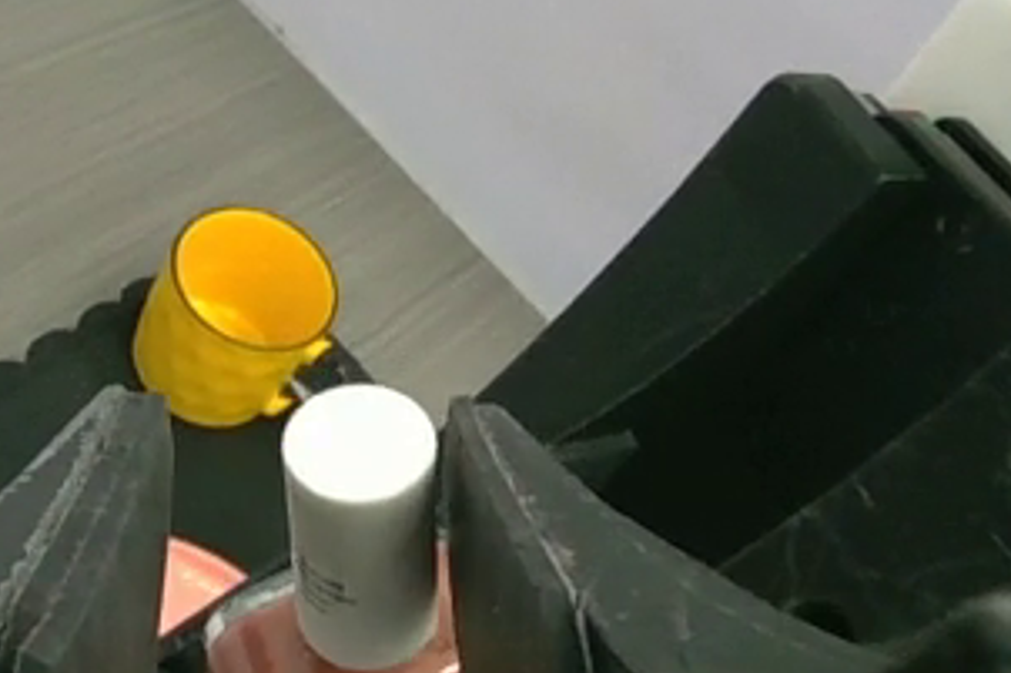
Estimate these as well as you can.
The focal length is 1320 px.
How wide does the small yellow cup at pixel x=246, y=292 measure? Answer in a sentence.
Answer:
To fit around the small yellow cup at pixel x=246, y=292, the fingers should spread 9 cm.
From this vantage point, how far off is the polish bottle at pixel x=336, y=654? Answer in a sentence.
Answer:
The polish bottle at pixel x=336, y=654 is at a depth of 15 cm.
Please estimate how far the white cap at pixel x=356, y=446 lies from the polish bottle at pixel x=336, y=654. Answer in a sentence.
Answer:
The segment joining the white cap at pixel x=356, y=446 and the polish bottle at pixel x=336, y=654 has a length of 3 cm.
